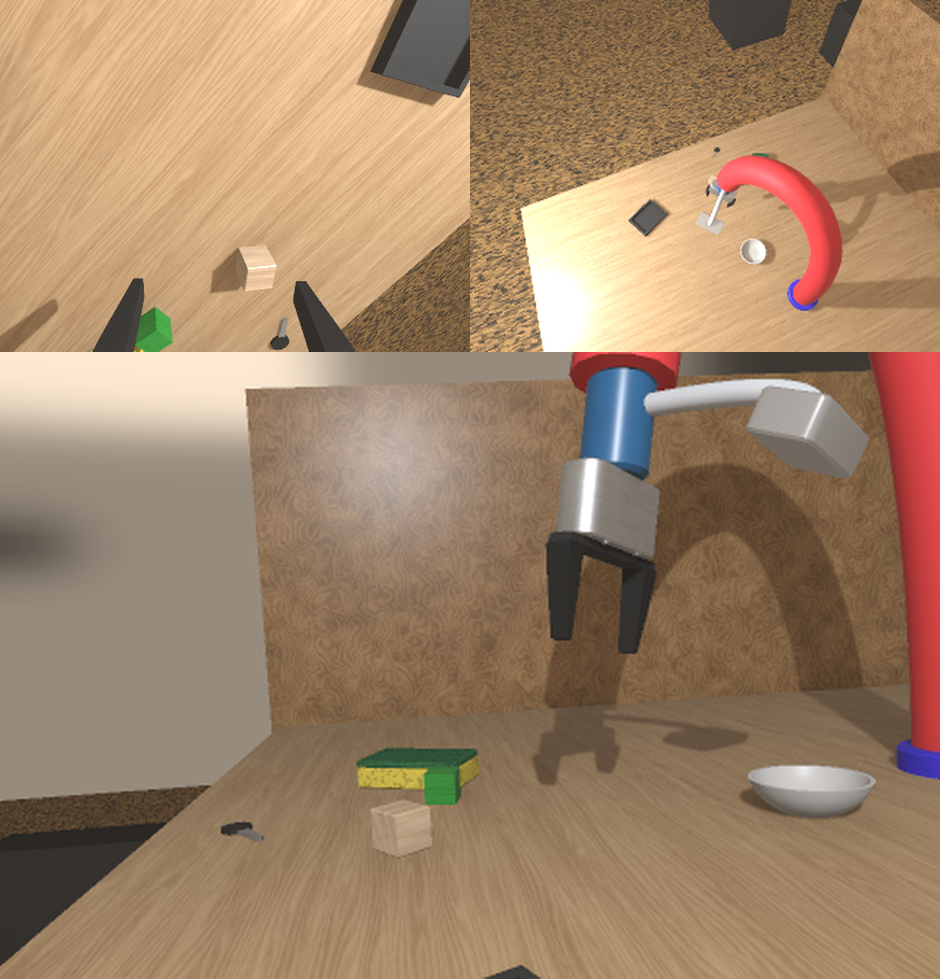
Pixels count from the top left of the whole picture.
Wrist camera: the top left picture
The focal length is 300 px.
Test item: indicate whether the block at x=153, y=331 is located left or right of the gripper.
left

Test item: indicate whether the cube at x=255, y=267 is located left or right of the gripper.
right

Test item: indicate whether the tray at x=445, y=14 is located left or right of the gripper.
right

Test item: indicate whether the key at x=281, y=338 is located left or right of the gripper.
right

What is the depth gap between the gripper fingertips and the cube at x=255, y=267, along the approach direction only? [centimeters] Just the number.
11.7

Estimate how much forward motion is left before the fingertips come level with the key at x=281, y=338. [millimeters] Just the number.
156

